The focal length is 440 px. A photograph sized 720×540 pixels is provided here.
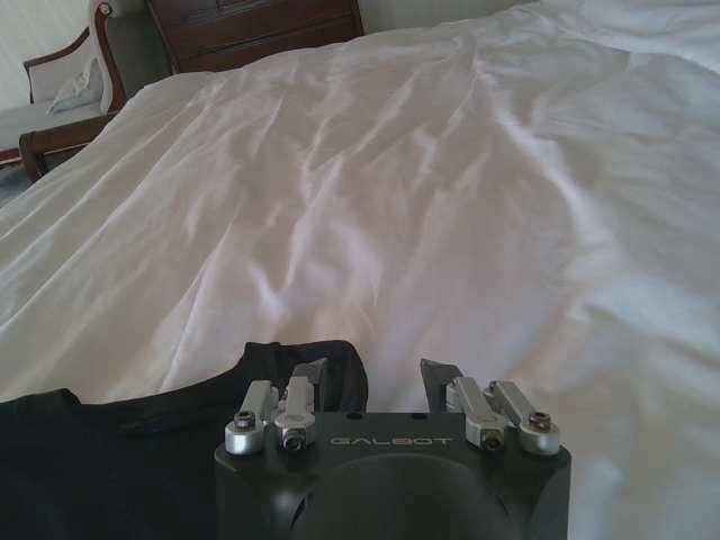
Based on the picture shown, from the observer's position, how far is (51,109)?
2521 millimetres

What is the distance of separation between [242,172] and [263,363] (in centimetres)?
35.8

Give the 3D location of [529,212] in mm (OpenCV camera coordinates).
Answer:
(164, -58, 412)

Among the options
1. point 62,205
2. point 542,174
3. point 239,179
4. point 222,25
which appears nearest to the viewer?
point 542,174

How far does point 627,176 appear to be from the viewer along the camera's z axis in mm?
410

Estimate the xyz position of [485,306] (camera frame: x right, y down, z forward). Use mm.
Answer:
(101, 25, 338)

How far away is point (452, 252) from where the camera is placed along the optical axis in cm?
38.3

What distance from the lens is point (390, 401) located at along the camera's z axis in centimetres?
29.8

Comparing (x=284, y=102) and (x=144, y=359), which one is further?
(x=284, y=102)

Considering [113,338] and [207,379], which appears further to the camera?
[113,338]

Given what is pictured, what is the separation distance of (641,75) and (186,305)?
0.62 metres

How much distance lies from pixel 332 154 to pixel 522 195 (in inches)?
10.79

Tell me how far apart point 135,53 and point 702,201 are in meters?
2.88

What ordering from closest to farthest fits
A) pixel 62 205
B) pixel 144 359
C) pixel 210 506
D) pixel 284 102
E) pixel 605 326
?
pixel 210 506
pixel 605 326
pixel 144 359
pixel 62 205
pixel 284 102

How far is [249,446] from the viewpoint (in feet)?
0.40

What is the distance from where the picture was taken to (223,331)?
0.38 meters

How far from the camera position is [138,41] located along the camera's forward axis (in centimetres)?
249.8

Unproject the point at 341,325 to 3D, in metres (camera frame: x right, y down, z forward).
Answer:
(-0.011, 0.042, 0.352)

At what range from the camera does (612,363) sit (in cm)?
28.2

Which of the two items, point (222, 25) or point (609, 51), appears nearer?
point (609, 51)

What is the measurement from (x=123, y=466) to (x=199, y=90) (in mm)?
1042

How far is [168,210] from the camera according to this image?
56.4 cm

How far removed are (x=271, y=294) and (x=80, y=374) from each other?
7.14 inches
